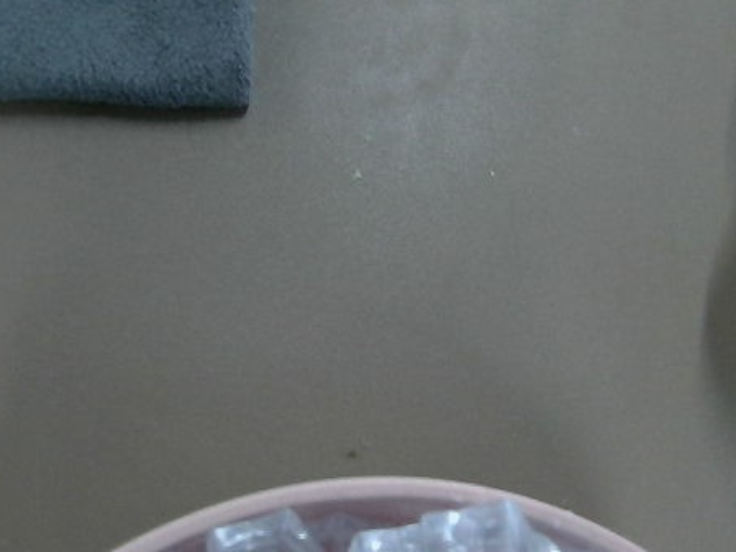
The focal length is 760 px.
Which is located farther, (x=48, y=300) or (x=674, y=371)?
(x=674, y=371)

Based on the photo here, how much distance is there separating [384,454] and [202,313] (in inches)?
2.86

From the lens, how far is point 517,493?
0.244 metres

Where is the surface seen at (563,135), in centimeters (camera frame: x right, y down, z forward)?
(6.7, -4.9, 27.0)

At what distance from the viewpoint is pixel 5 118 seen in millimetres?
234

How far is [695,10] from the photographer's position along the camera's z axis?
290 mm

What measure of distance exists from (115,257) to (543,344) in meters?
0.141

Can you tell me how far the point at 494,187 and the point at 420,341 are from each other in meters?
0.059

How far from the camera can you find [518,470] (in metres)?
0.245

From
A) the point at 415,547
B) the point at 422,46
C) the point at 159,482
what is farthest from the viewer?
the point at 422,46

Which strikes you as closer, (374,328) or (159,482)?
(159,482)

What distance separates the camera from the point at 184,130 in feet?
0.801

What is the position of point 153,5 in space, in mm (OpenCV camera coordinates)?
(-68, -85, 240)

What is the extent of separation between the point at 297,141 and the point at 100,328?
87mm

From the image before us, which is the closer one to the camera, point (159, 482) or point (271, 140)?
point (159, 482)

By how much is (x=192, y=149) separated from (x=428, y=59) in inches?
3.41

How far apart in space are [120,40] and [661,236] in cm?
19.1

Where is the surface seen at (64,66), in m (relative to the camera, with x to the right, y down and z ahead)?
(-0.092, -0.064, 0.229)

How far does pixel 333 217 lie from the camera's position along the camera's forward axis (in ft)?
0.816

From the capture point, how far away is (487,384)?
0.249m

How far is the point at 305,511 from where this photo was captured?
0.156 meters

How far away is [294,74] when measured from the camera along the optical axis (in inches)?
10.04

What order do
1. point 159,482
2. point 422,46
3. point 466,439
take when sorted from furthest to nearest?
point 422,46 → point 466,439 → point 159,482
